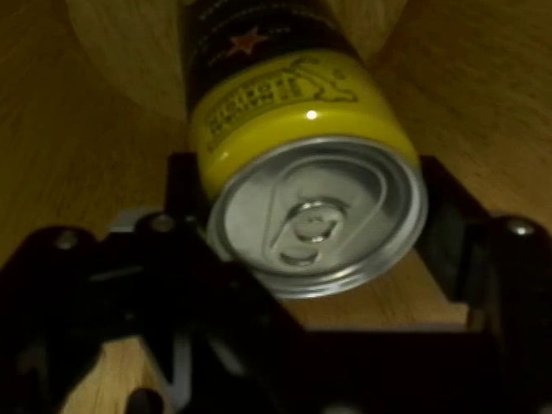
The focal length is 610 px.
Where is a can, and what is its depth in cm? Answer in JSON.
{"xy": [300, 140], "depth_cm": 13.8}
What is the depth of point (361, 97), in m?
0.148
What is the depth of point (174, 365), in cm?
10.8
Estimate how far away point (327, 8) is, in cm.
18.7
